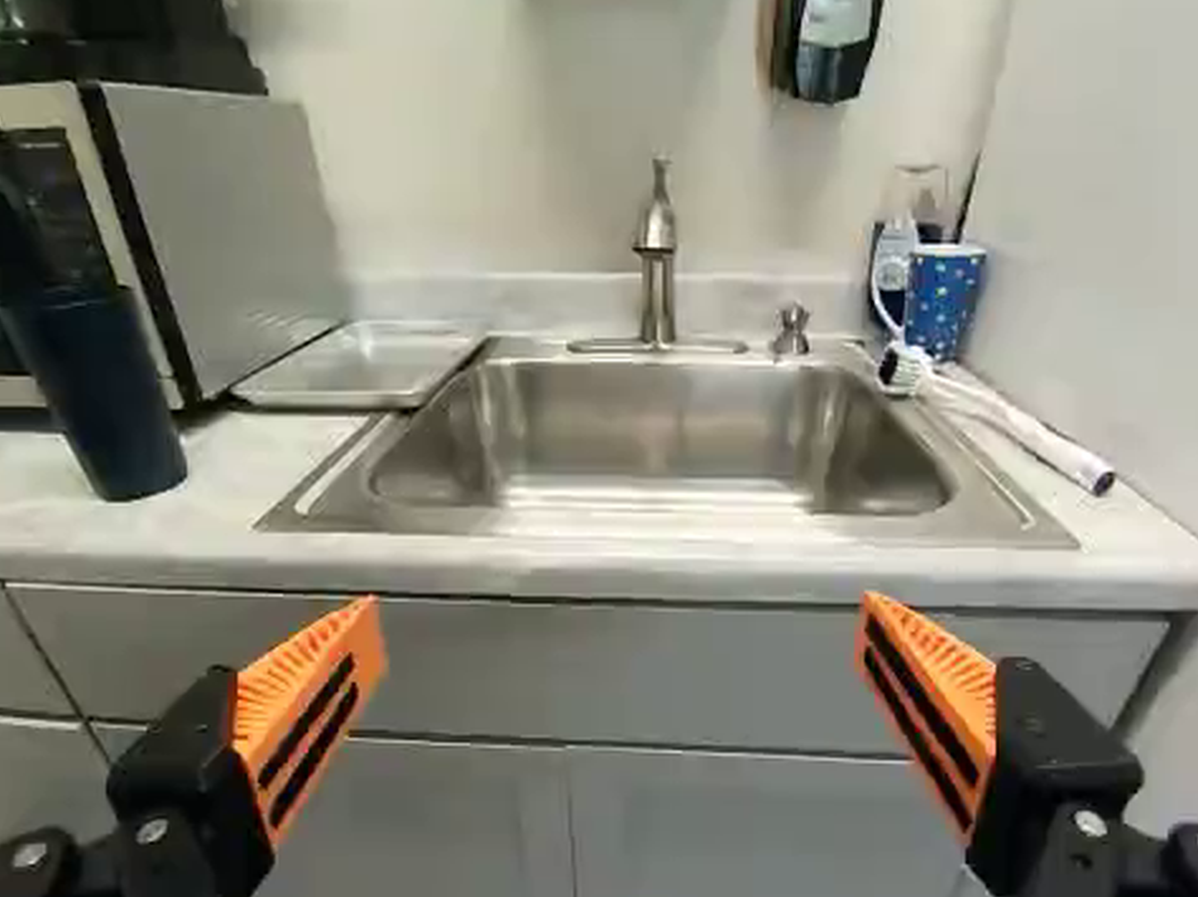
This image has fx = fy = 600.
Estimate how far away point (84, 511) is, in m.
0.495
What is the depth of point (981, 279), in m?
0.751
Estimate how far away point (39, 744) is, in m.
0.564
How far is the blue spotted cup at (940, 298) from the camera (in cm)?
71.8
